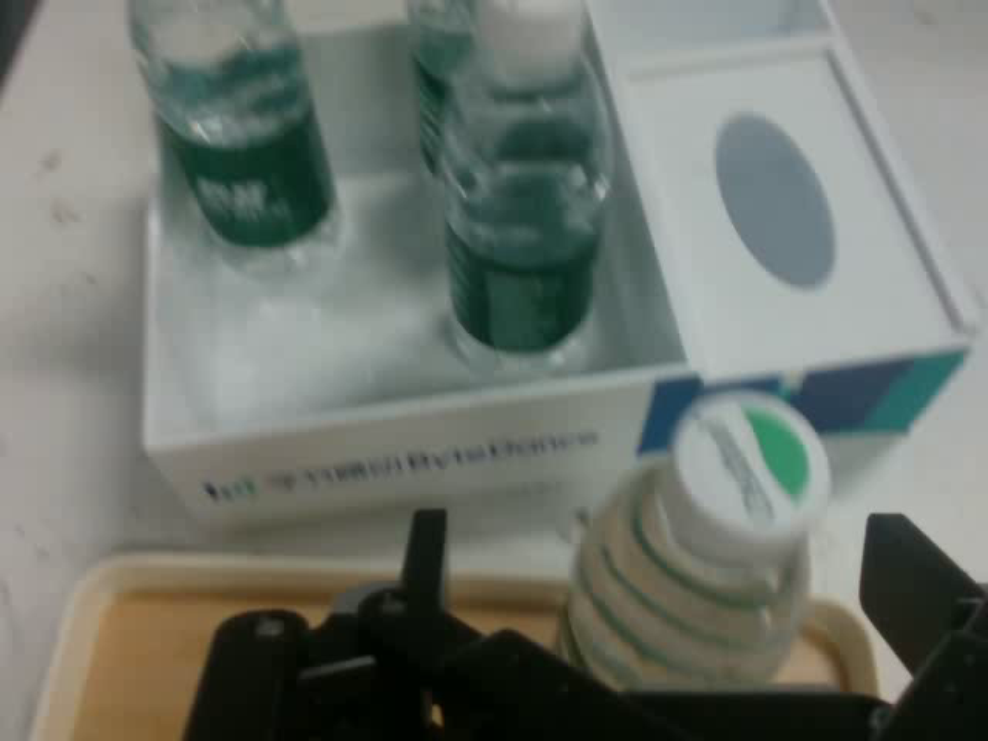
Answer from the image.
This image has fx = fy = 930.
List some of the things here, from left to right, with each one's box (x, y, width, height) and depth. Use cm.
- beige wooden tray: [31, 554, 847, 187], 36.2 cm
- clear green-label water bottle: [130, 0, 207, 272], 33.7 cm
- bottle with white cap: [442, 0, 169, 380], 29.7 cm
- bottle with white cap: [559, 392, 272, 298], 20.2 cm

